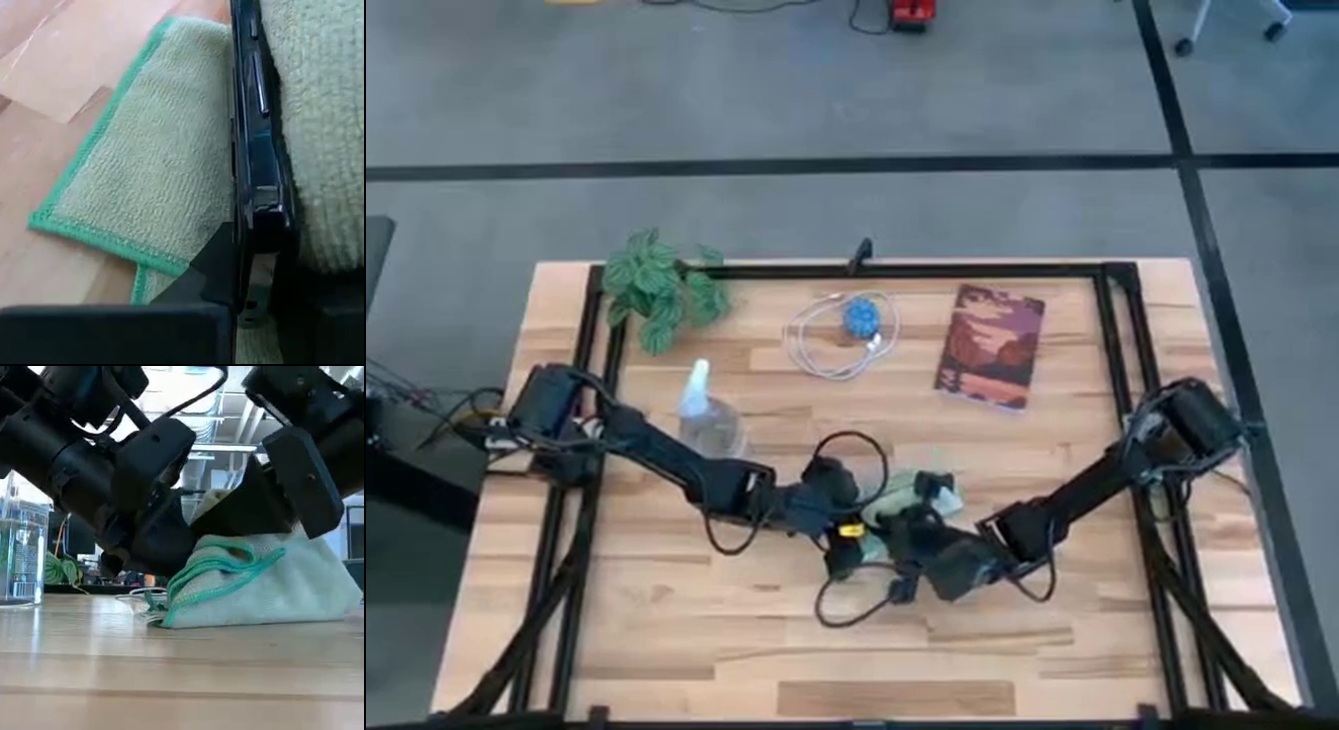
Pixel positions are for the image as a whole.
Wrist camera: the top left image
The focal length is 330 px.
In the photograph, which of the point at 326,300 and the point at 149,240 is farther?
the point at 149,240

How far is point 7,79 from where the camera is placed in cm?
16.2

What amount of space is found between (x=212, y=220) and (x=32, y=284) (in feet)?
0.23

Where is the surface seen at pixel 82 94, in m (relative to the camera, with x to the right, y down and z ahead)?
(-0.048, -0.042, 0.166)

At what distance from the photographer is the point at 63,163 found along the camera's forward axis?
144mm

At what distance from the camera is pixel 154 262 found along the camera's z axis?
0.413 feet

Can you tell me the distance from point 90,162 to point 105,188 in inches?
0.56

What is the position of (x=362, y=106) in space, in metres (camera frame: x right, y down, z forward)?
(0.036, -0.015, 0.062)

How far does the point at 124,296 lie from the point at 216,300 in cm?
7.1

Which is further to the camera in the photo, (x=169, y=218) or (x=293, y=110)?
(x=169, y=218)

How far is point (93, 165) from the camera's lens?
14.4 cm

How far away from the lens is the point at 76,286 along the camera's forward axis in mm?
122

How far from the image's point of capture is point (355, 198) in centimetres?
6.2

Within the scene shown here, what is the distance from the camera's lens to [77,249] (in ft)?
0.42

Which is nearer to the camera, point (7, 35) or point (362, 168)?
point (362, 168)

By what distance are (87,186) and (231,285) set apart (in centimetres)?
8.9

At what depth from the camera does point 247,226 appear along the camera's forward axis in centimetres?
6.3
